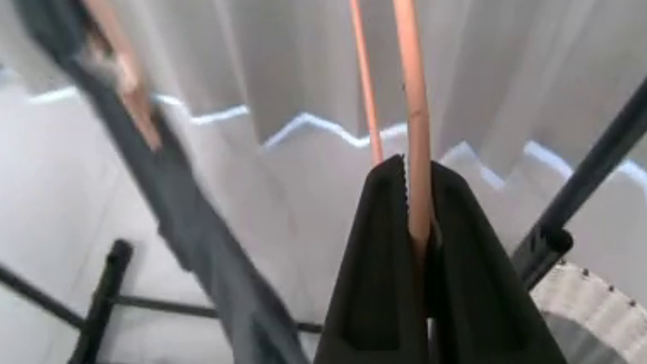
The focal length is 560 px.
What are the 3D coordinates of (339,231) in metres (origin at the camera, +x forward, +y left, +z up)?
(1.278, -0.039, -0.116)

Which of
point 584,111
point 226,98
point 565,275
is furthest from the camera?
point 226,98

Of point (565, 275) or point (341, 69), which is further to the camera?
point (341, 69)

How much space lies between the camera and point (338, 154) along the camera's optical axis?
138.3 cm

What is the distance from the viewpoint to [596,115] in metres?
1.13

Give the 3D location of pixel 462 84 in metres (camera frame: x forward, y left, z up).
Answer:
(1.129, -0.289, 0.201)

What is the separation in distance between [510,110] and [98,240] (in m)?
0.96

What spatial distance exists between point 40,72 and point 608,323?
1364mm

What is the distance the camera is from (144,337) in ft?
3.87

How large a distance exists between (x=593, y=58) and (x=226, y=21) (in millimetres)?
721

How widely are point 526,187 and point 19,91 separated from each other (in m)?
1.30

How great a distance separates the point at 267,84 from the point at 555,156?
70.9cm

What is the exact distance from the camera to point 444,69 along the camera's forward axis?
1.11 metres

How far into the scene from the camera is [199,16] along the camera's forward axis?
3.808ft

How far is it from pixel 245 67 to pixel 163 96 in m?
0.31

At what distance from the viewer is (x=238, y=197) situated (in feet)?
4.36

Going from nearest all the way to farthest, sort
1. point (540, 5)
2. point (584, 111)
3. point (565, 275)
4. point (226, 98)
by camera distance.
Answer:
1. point (565, 275)
2. point (540, 5)
3. point (584, 111)
4. point (226, 98)

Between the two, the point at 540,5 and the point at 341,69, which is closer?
the point at 540,5

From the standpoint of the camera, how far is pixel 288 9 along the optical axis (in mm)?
1088

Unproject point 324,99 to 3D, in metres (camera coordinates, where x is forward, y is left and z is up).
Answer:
(1.335, -0.004, 0.195)

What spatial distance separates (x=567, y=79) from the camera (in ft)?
3.46

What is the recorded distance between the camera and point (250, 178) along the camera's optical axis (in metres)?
1.35
